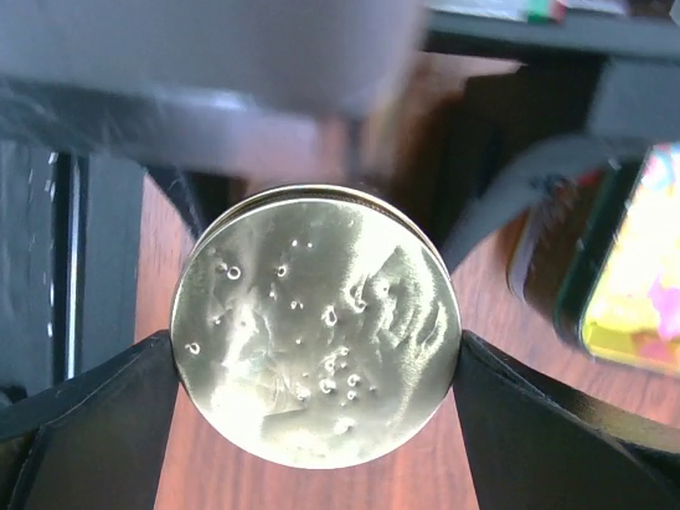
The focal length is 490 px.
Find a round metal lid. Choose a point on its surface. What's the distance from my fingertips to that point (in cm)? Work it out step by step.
Where the fingertips would meet: at (314, 340), depth ≈ 14.9 cm
Round metal lid: at (315, 320), depth ≈ 13.2 cm
Forward = object depth - fingertip depth = 13.2 - 14.9 = -1.7 cm
Right of the fingertips ≈ 0.1 cm
Down from the fingertips ≈ -0.7 cm
Straight-line distance = sqrt(forward^2 + right^2 + down^2) = sqrt((-1.7)^2 + 0.1^2 + (-0.7)^2) = 1.8 cm
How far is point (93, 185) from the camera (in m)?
0.203
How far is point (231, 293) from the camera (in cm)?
13.1
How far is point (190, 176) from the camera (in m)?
0.140
